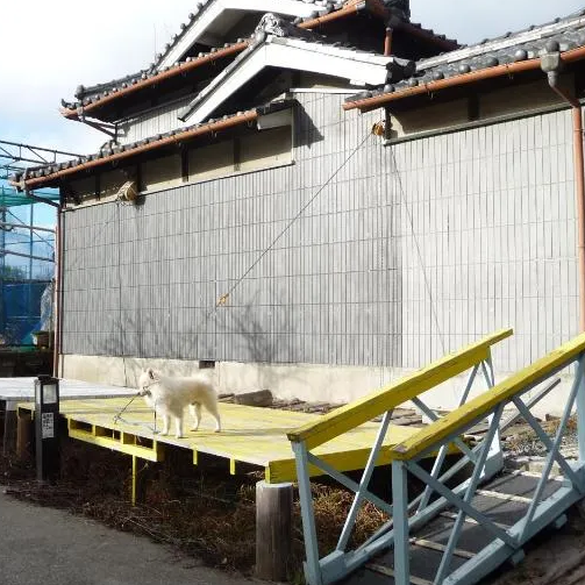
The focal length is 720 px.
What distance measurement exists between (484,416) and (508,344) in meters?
4.10

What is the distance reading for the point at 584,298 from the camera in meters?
7.30

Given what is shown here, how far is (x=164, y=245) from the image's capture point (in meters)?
12.7

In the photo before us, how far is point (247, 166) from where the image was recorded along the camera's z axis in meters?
11.5

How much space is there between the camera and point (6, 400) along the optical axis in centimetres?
857

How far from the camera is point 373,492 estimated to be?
18.8 ft

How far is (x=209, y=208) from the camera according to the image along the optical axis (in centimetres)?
1190

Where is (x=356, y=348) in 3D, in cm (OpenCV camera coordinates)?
(86, 75, 961)

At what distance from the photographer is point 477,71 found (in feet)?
25.0

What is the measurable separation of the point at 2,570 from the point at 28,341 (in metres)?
15.1

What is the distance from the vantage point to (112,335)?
536 inches

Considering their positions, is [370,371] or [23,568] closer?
[23,568]

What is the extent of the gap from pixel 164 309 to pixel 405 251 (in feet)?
16.7

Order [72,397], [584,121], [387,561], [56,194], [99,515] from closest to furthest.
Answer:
1. [387,561]
2. [99,515]
3. [584,121]
4. [72,397]
5. [56,194]

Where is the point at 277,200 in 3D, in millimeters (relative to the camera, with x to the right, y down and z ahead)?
(-226, -1381, 10796)

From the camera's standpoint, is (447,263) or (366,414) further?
(447,263)

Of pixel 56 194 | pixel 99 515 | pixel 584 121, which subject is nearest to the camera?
pixel 99 515

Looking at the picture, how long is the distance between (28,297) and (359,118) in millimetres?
12915

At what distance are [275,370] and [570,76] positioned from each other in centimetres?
564

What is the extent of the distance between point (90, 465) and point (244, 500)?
2.42 m

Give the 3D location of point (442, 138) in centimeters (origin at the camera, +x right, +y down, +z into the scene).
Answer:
(183, -187, 870)

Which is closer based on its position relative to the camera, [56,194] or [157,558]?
[157,558]

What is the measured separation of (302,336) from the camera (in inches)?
405
